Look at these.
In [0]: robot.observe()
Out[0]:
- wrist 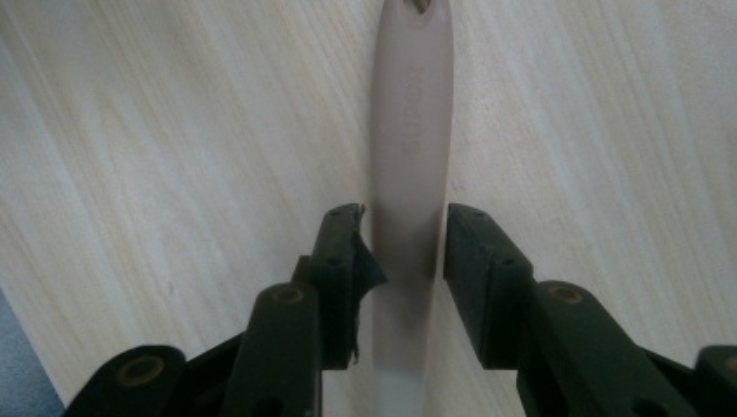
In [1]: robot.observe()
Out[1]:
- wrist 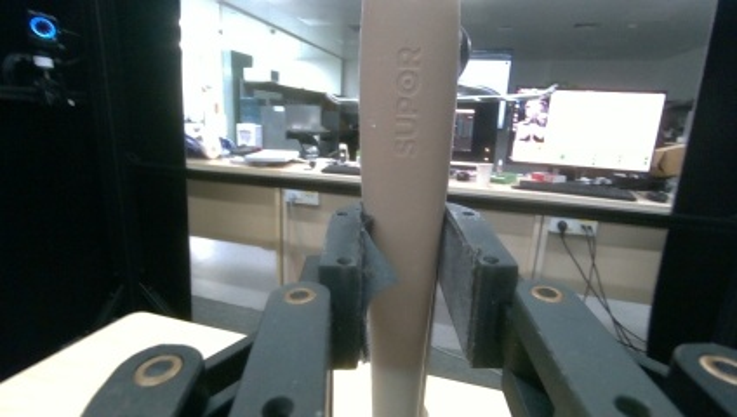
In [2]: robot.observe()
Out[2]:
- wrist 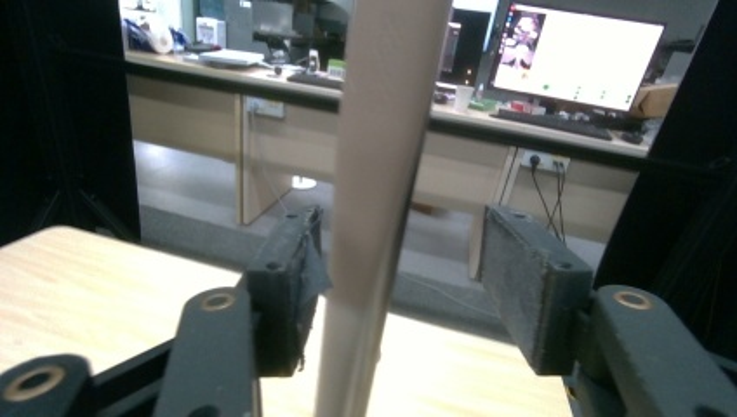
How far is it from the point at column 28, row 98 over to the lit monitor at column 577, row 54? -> 1943 millimeters
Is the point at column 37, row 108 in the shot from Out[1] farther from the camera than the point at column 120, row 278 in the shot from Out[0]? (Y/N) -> Y
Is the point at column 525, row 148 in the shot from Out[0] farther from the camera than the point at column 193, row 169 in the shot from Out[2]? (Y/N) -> N
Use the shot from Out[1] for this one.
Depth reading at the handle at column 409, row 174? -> 91 millimeters
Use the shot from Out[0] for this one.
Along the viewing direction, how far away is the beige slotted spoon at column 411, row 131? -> 110 millimeters
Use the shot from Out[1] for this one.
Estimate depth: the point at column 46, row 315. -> 1162 millimeters
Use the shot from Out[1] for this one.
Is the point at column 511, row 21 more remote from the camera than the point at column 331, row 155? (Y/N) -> Y
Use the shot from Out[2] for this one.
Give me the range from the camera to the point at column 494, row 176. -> 1386 millimeters
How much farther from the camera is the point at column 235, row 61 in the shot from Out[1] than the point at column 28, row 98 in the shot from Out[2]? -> 2278 millimeters
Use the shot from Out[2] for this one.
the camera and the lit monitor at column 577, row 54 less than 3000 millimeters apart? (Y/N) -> Y
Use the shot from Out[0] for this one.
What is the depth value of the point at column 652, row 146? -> 119 millimeters
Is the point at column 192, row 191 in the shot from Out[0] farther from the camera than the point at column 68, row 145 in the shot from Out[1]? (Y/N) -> N
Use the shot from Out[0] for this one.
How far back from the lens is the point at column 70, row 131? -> 128 millimeters
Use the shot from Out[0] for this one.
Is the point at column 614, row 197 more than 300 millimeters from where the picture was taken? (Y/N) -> N
